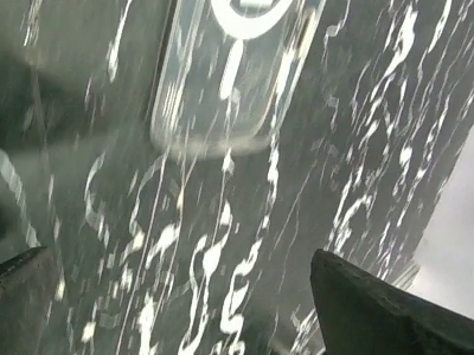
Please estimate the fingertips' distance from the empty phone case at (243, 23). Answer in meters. roughly 0.099 meters
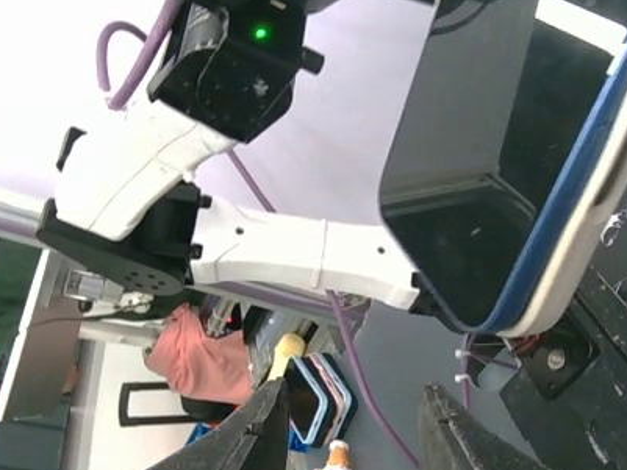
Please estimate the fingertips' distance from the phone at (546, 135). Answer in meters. roughly 0.073 meters
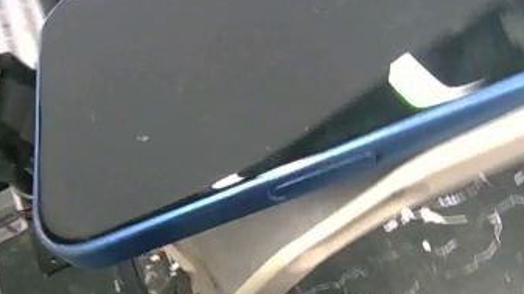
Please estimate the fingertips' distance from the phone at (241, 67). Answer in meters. roughly 0.064 meters
